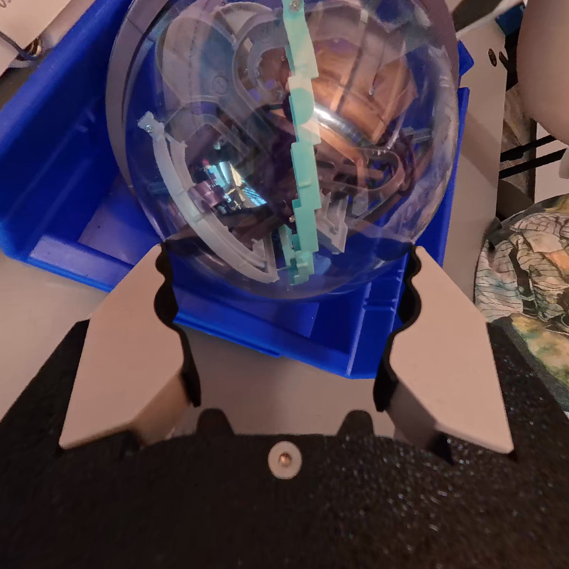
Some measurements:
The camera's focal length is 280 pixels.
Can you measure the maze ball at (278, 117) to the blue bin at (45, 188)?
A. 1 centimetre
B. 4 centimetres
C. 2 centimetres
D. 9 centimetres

D.

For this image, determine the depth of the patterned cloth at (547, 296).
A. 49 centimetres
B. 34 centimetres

B.

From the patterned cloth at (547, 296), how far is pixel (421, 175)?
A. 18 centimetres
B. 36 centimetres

B.

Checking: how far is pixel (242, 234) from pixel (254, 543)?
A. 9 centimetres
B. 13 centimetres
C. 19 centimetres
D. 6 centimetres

A.

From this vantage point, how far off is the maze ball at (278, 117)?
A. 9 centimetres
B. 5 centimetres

A.

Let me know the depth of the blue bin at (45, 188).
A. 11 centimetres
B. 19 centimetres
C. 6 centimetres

A.

